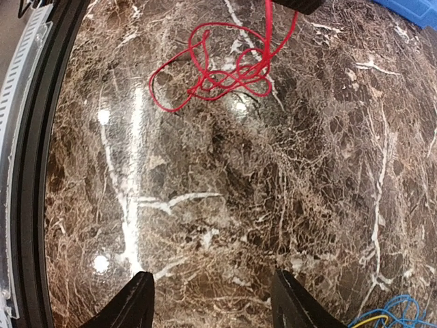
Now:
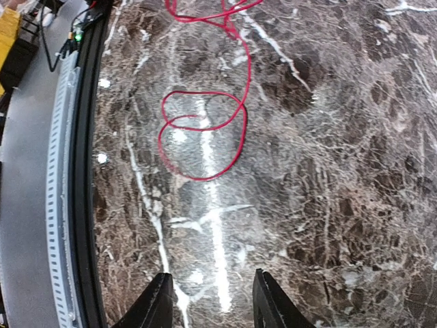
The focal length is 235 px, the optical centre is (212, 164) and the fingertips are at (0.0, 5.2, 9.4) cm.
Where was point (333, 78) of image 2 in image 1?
[303, 105]
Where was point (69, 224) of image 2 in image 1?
[13, 190]
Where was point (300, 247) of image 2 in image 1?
[259, 235]
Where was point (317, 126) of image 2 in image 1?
[285, 139]
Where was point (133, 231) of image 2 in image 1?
[93, 206]
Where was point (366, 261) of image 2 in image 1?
[309, 251]
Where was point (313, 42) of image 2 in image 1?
[294, 71]
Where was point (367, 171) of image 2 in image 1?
[317, 182]
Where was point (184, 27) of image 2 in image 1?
[179, 19]
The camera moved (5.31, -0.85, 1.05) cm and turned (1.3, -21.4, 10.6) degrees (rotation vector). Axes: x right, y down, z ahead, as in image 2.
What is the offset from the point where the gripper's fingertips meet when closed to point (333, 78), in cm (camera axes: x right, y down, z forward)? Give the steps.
Same point in image 1: (303, 105)
Lens distortion: too large to triangulate
Depth by eye ≈ 15.4 cm
Right of the camera ≈ 9.2 cm
Down from the camera ≈ -6.5 cm
From the fingertips = (right, down, depth) - fingertips = (9.2, -6.5, 15.4) - (0.0, 5.2, 9.4) = (9.2, -11.7, 6.0) cm
Between the fingers? no
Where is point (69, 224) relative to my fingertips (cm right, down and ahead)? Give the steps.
Same point in image 1: (13, 190)
Lens distortion: too large to triangulate
Depth by eye ≈ 25.6 cm
Right of the camera ≈ -18.2 cm
Down from the camera ≈ 7.7 cm
From the fingertips = (right, down, depth) - fingertips = (-18.2, 7.7, 25.6) - (0.0, 5.2, 9.4) = (-18.2, 2.5, 16.2) cm
Between the fingers? no
